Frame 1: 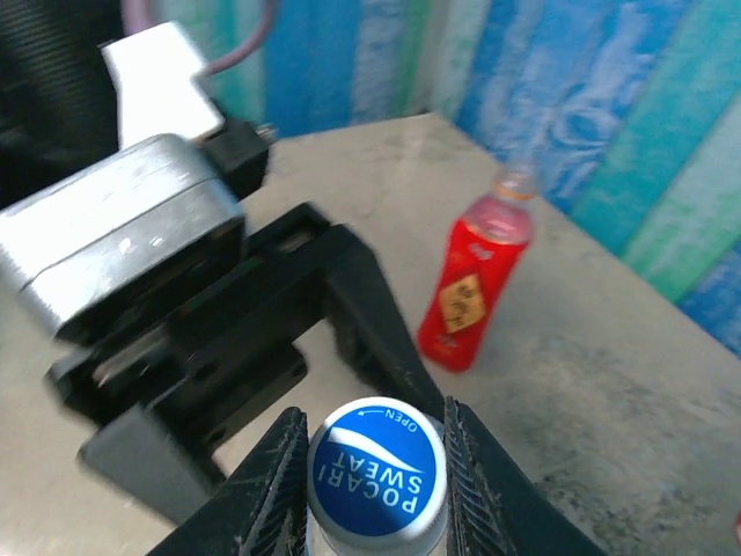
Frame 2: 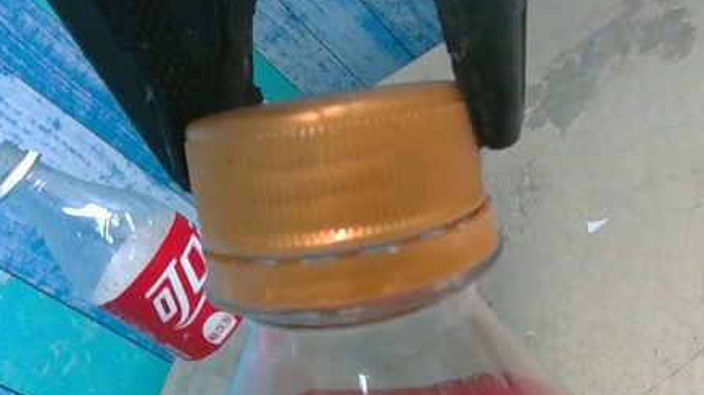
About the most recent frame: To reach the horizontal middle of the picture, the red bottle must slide right.
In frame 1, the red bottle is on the right.
